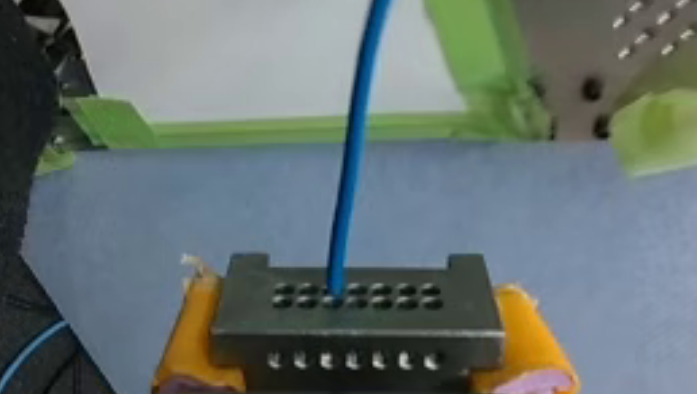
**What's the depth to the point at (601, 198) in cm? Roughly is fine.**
53 cm

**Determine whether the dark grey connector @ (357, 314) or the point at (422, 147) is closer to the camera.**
The dark grey connector @ (357, 314)

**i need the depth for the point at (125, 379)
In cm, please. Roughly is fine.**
83 cm

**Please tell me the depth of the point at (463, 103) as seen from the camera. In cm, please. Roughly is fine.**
47 cm

